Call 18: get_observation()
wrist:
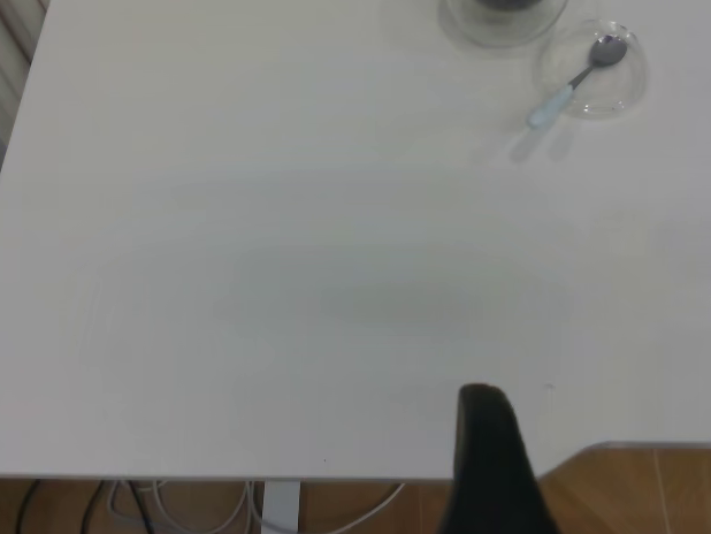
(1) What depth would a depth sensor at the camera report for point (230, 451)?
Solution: around 477mm
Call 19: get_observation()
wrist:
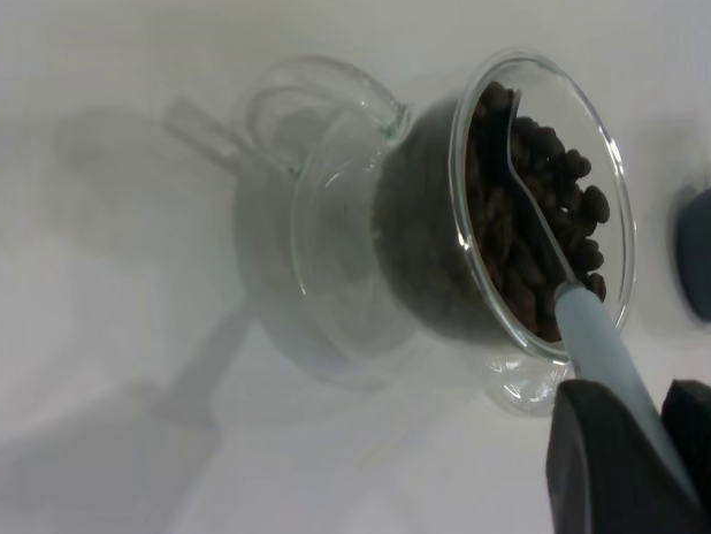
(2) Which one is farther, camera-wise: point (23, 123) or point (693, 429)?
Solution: point (23, 123)
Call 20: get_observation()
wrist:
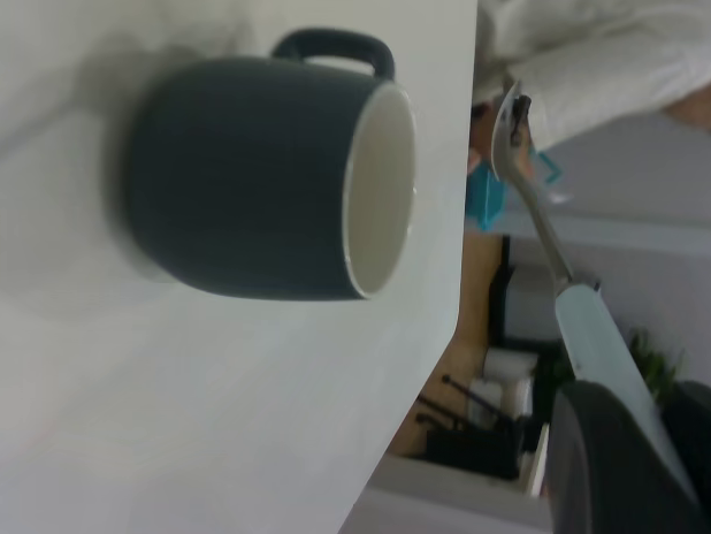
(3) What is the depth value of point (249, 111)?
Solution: around 245mm
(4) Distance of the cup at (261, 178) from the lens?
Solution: around 238mm
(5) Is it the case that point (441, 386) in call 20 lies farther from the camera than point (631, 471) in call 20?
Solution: yes
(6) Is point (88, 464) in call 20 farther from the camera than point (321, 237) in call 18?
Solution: no
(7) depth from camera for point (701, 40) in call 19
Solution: around 537mm
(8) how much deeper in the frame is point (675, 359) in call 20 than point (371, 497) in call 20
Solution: around 1478mm
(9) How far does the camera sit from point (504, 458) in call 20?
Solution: around 3440mm
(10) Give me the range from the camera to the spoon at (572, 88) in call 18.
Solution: around 572mm
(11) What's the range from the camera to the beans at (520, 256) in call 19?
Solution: around 198mm
